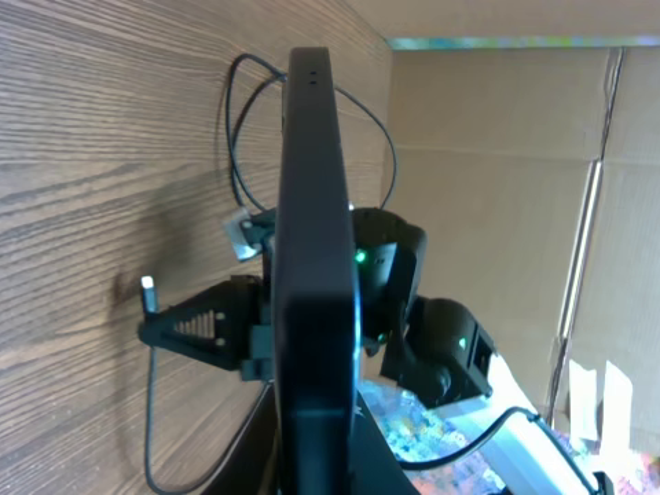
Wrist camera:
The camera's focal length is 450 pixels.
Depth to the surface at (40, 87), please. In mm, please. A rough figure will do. About 281 millimetres
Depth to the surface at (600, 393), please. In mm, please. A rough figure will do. About 968 millimetres
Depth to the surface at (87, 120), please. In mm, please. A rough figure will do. About 316 millimetres
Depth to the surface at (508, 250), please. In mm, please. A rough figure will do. About 990 millimetres
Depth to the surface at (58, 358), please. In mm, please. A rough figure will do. About 319 millimetres
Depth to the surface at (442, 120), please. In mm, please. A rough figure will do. About 1001 millimetres
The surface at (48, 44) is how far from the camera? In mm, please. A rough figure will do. About 283 millimetres
